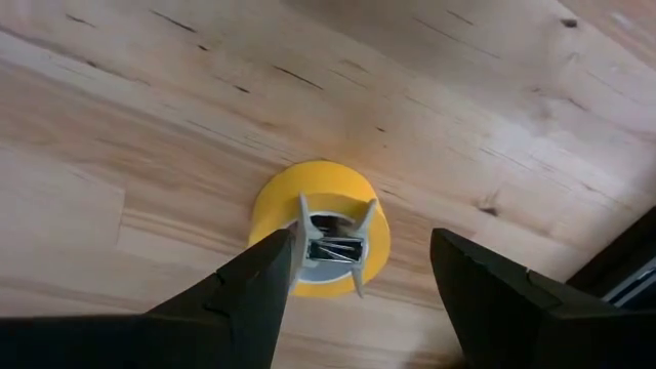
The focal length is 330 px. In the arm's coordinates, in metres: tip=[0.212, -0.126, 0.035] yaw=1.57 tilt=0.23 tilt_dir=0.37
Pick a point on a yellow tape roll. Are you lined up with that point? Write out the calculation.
Yellow tape roll: at (322, 226)
Going straight down, the gripper lands at: (355, 189)
Gap right in the image ≈ -0.014 m
Gap up in the image ≈ -0.013 m
Image right, in the arm's axes = (cos(yaw), sin(yaw)) = (cos(1.57), sin(1.57)) = (0.001, 1.000)
Image up, in the arm's axes = (-sin(yaw), cos(yaw)) = (-1.000, 0.001)
Move = gap right × image right + gap up × image up = -0.014 × (0.001, 1.000) + (-0.013) × (-1.000, 0.001) = (0.013, -0.014) m
Goal = tip + move = (0.212, -0.126) + (0.013, -0.014) = (0.225, -0.140) m
Length of the move = √(0.013² + (-0.014)²) = 0.019 m
Lined up (within 0.02 m)? 0.019 < 0.02, so yes
